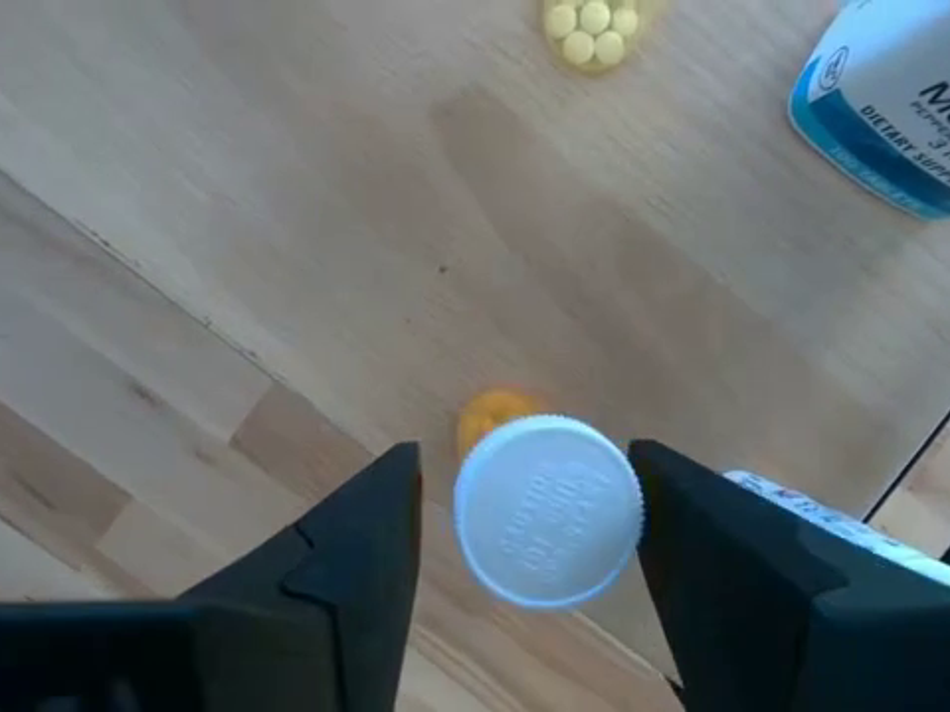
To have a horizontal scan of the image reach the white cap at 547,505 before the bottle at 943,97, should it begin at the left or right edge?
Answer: Left.
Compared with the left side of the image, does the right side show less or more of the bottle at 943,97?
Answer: More.
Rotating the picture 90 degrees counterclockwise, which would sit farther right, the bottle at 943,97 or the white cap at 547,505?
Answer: The white cap.
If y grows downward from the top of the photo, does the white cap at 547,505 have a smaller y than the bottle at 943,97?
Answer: No.
